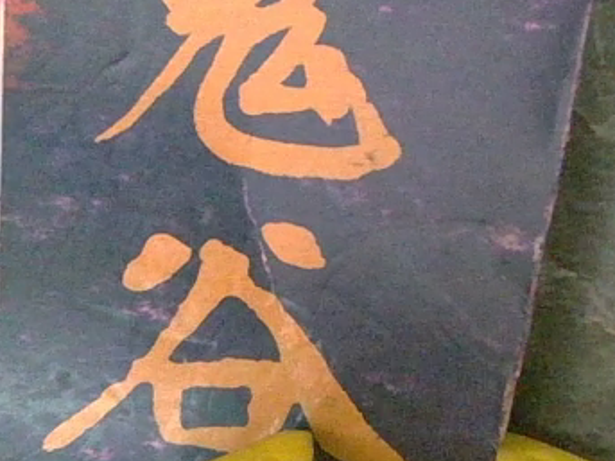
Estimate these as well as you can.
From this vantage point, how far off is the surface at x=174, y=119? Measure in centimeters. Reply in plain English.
In this image, the depth of the surface at x=174, y=119 is roughly 9.2 centimeters.
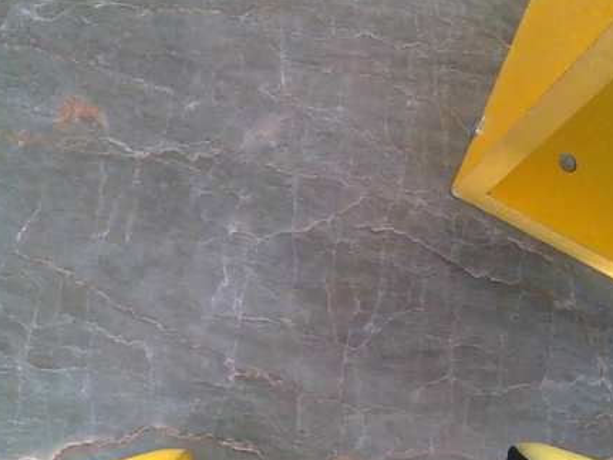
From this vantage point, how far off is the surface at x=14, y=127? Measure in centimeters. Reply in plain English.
In this image, the depth of the surface at x=14, y=127 is roughly 23.5 centimeters.
